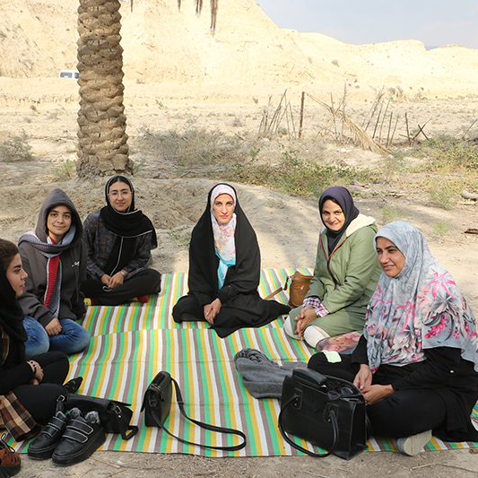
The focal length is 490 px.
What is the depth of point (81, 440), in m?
2.277
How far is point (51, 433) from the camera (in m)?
2.303
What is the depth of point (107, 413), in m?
2.406
